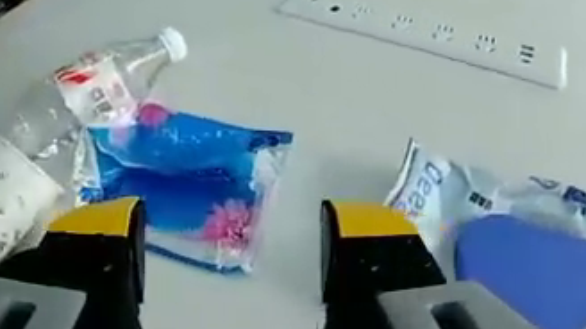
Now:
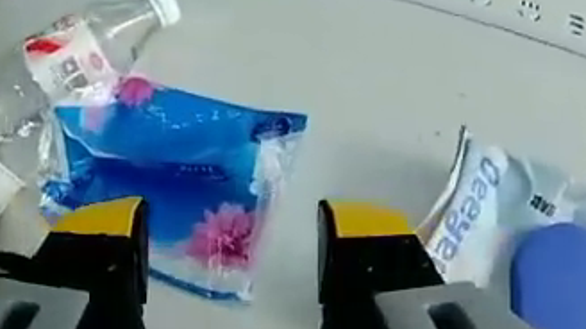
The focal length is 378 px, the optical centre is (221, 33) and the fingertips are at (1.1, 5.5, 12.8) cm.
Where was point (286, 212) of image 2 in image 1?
[279, 206]
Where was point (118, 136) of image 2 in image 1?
[141, 150]
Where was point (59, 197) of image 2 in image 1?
[94, 200]
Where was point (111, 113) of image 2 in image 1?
[133, 132]
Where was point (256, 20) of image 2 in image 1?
[250, 55]
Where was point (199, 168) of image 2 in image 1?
[211, 172]
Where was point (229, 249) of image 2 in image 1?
[234, 234]
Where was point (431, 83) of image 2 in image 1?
[393, 106]
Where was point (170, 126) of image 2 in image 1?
[183, 141]
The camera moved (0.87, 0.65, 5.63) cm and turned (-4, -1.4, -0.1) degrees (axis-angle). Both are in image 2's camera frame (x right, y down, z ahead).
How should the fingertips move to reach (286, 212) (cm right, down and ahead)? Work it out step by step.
Match in image 1: (279, 206)
Lens distortion: significant, but it mostly cancels in the depth
Corrected for the turn = (279, 206) rotated by (4, 1.4, 0.1) degrees = (286, 176)
Parallax in y = 176 - 212 = -36 px
Pixels from centre = 176 - 33 = 143 px
Depth = (focal length * move down - pixels from centre * move ahead) / parallax = (378 * 0.65 - 143 * 5.63) / (-36) = (245.7 - 805.09) / (-36) = -559.39 / (-36) = 15.5 cm
Right of the camera ~ 2.9 cm
Down from the camera ~ 8.1 cm
Offset = (right, down, depth) - fingertips = (2.9, 8.1, 15.5) - (1.1, 5.5, 12.8) = (1.8, 2.6, 2.7) cm
Would closing now pinch that exact spot? no
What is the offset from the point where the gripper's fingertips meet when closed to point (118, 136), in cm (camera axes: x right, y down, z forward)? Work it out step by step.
Match in image 1: (141, 150)
Lens distortion: small
Corrected for the turn = (141, 150) rotated by (4, 1.4, 0.1) degrees = (152, 121)
Parallax in x = 152 - 118 = 34 px
Pixels from centre = 152 - 221 = -69 px
Depth = (focal length * move right - pixels from centre * move ahead) / parallax = (378 * 0.87 - (-69) * 5.63) / 34 = (328.86 - (-388.47)) / 34 = 717.33 / 34 = 21.1 cm
Right of the camera ~ -6.1 cm
Down from the camera ~ 6.1 cm
Offset = (right, down, depth) - fingertips = (-6.1, 6.1, 21.1) - (1.1, 5.5, 12.8) = (-7.2, 0.6, 8.3) cm
Would closing now pinch that exact spot? no
